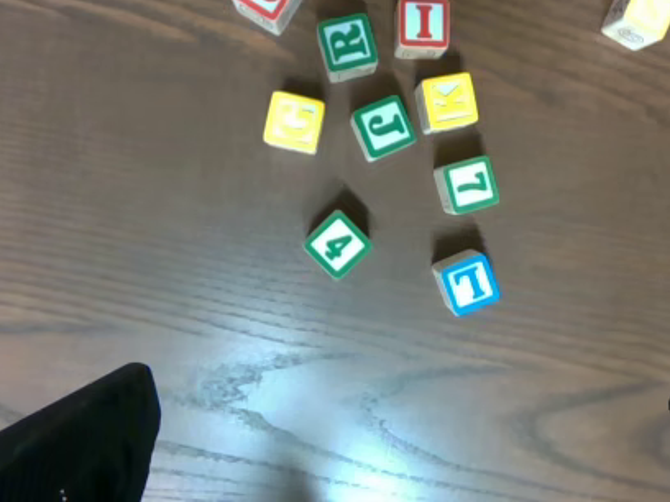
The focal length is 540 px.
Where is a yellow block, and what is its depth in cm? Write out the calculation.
Position in the image: (296, 110)
Endpoints: (269, 117), (321, 129)
Apparent size = √((321 - 269)² + (129 - 117)²) = 53 px
Physical size ≈ 3.1 cm
Distance from the camera = focal length · physical size / apparent size = 540 · 3.1 / 53 = 31.6 cm
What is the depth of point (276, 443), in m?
0.34
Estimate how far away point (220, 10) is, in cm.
32.8
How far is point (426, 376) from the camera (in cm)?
35.3
